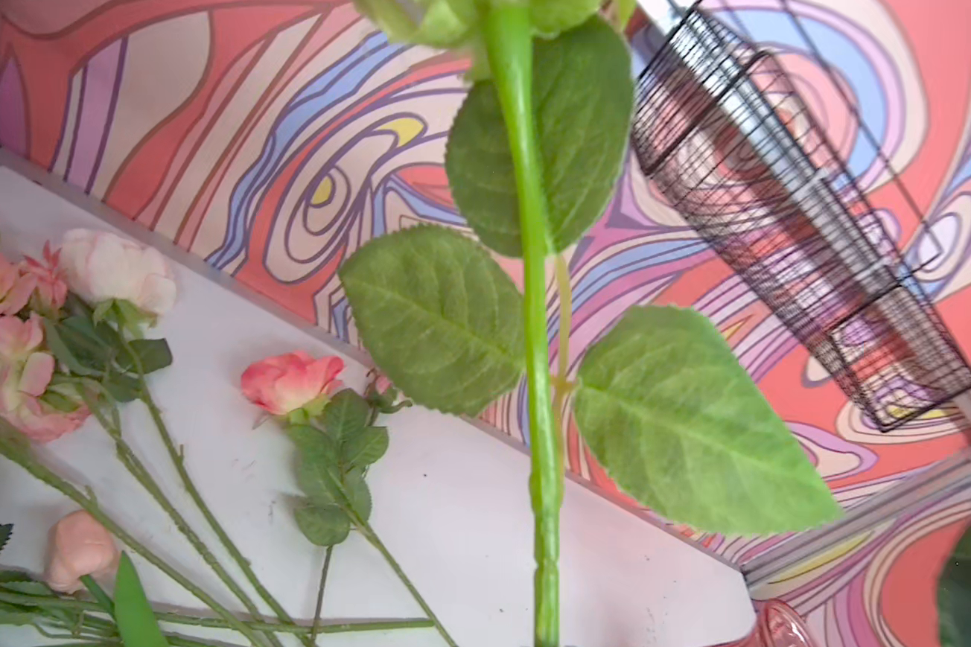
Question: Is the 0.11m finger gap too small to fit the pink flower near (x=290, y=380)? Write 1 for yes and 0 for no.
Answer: 0

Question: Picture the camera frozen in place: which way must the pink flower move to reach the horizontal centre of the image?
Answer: right

